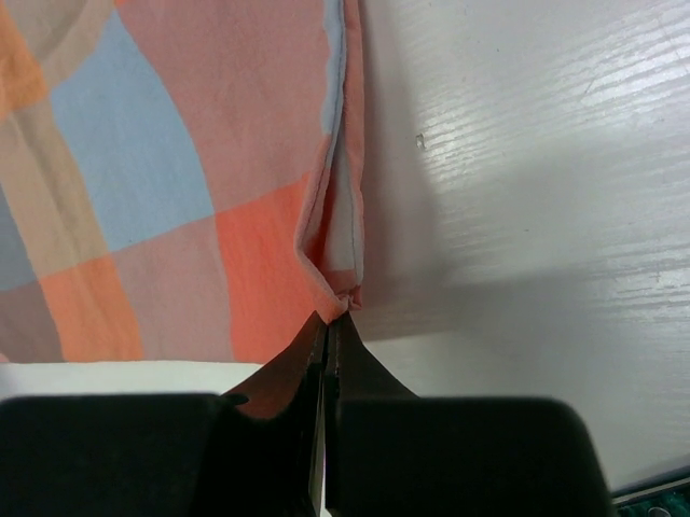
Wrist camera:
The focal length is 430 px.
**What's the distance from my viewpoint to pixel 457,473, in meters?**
0.030 meters.

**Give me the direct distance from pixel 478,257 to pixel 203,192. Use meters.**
0.134 meters.

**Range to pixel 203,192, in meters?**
0.208 meters.

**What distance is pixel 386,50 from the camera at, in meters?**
0.147 meters.

